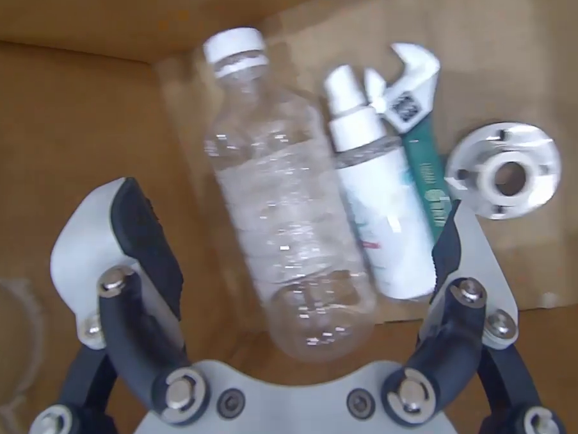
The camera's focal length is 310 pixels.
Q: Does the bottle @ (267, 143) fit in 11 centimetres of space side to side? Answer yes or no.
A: Yes.
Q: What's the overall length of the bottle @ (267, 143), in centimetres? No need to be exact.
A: 18 centimetres.
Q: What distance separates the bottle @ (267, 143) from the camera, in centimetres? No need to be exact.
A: 16 centimetres.
